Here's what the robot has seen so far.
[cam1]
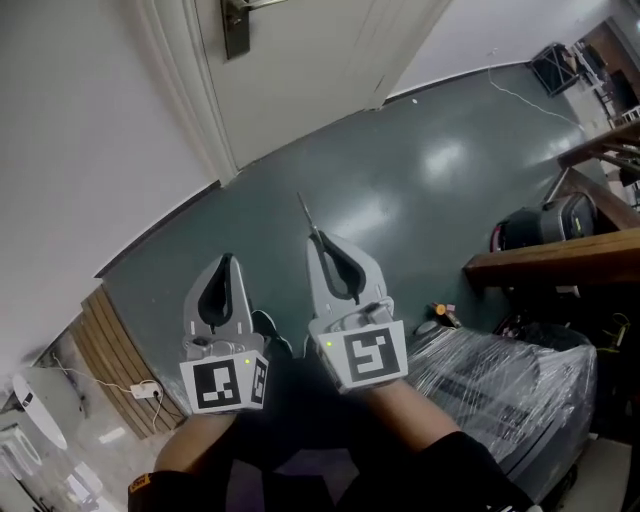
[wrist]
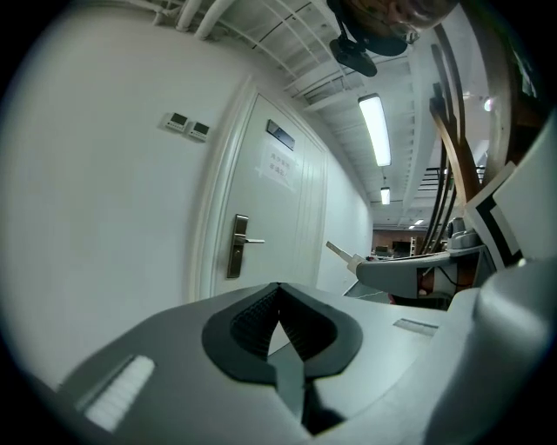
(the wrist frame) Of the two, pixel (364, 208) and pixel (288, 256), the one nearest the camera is pixel (288, 256).
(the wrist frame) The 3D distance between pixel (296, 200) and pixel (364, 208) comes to two hundred seventy centimetres.
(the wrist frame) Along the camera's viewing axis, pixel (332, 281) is one hundred fifty-eight centimetres out.
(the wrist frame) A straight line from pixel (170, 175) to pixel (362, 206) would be three hundred twenty-seven centimetres long.
